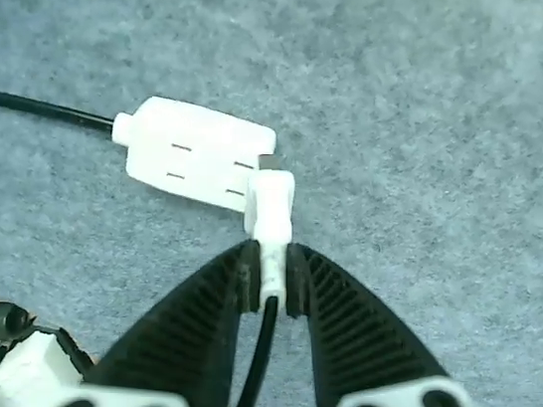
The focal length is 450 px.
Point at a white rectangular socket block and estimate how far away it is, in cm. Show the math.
Pixel: (192, 151)
Opposite edges: (177, 194), (203, 108)
Size in pixels = sqrt((203 - 177)^2 + (194 - 108)^2) = 90 px
Real size: about 3.3 cm
Depth = focal length * real size / size in pixels = 450 * 3.3 / 90 = 16.5 cm
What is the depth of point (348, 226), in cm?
19.3
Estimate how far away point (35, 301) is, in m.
0.210
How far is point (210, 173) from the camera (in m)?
0.155
